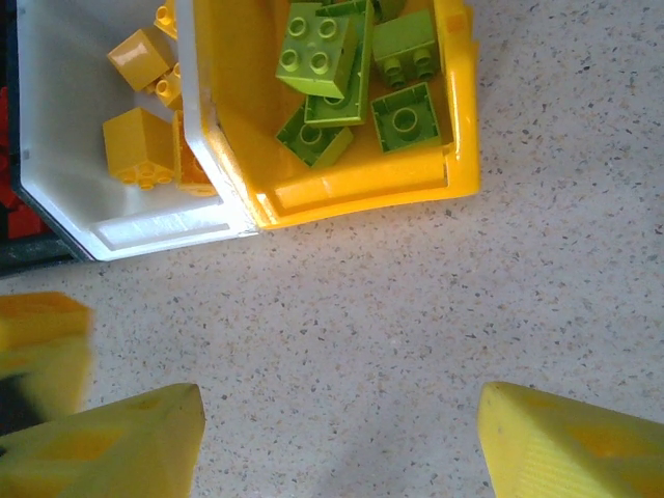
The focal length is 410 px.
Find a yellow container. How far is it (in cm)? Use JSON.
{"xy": [245, 104], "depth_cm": 21.3}
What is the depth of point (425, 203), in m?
0.232
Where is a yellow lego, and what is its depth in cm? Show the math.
Pixel: (137, 137)
Endpoints: (135, 108), (142, 188)
Size in pixels = √((142 − 135)² + (188 − 108)²) = 80 px
Physical size ≈ 5.3 cm
Distance from the camera = focal length × physical size / size in pixels = 410 × 5.3 / 80 = 27.2 cm
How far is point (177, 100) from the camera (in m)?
0.256
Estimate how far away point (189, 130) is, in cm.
19.2
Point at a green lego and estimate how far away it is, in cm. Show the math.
Pixel: (405, 114)
Endpoints: (375, 127), (435, 112)
Size in pixels = √((435 − 375)² + (127 − 112)²) = 62 px
Physical size ≈ 3.2 cm
Distance from the camera = focal length × physical size / size in pixels = 410 × 3.2 / 62 = 21.2 cm
